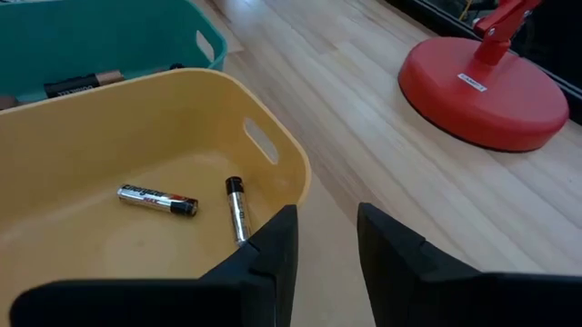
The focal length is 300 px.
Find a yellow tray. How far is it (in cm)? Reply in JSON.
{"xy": [155, 132], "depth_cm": 16.8}
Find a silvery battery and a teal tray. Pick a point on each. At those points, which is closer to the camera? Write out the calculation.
Silvery battery: at (173, 203), depth ≈ 16.2 cm
Teal tray: at (69, 39), depth ≈ 20.2 cm
Comparison: 16.2 < 20.2
Closer to the camera: silvery battery
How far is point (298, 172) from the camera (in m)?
0.132
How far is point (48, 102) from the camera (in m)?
0.129
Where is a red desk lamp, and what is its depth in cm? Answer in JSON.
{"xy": [476, 89], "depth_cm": 25.1}
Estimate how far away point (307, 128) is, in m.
0.232
